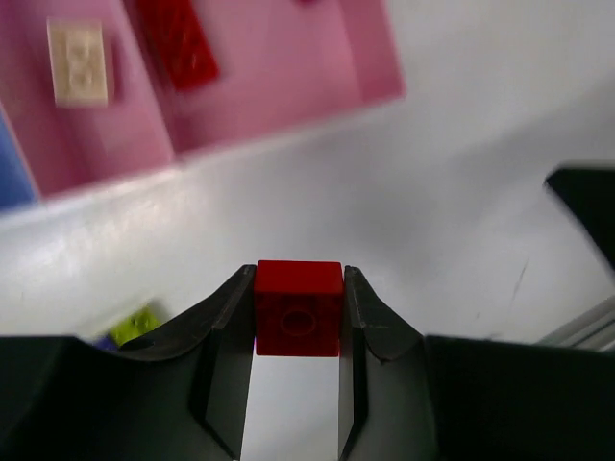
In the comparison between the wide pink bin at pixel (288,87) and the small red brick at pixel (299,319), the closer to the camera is the small red brick.
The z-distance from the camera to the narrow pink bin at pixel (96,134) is 0.27 m.
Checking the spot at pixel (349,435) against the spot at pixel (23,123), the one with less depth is the spot at pixel (349,435).
